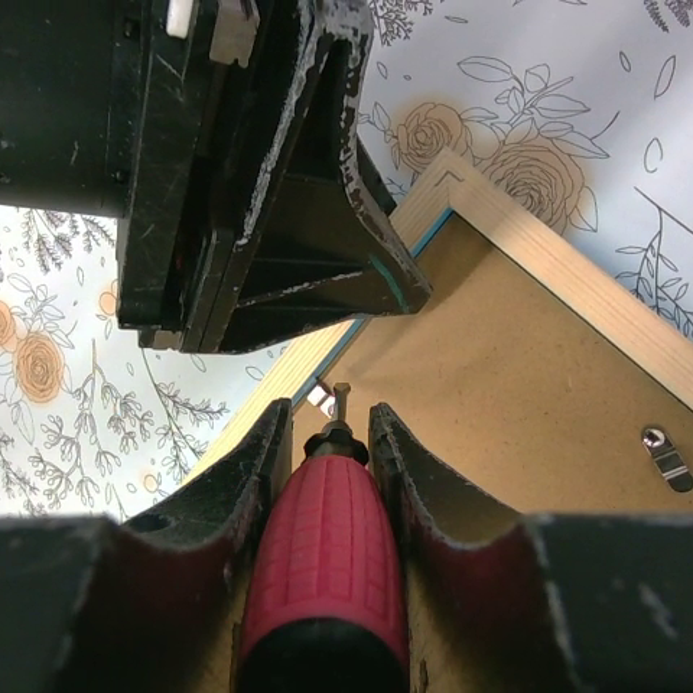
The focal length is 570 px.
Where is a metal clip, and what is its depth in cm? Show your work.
Position in the image: (656, 441)
Endpoints: (648, 428), (686, 491)
Span in pixels = √((686 - 648)² + (491 - 428)²) = 74 px
Physical span ≈ 2.2 cm
Distance = focal length · physical span / span in pixels = 570 · 2.2 / 74 = 16.9 cm
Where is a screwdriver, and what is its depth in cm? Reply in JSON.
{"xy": [327, 621], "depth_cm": 7.5}
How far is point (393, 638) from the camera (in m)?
0.077
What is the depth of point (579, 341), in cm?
18.7
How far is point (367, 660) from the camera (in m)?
0.075
